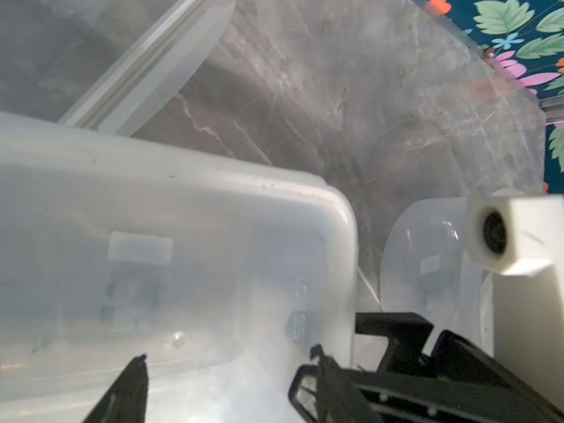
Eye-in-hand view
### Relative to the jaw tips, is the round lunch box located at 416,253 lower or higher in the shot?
Higher.

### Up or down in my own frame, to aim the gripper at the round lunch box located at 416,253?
Down.

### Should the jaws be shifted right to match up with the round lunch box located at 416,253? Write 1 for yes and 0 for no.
1

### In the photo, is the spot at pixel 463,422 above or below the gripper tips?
Below.

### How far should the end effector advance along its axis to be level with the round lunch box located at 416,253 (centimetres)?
18.6 centimetres.

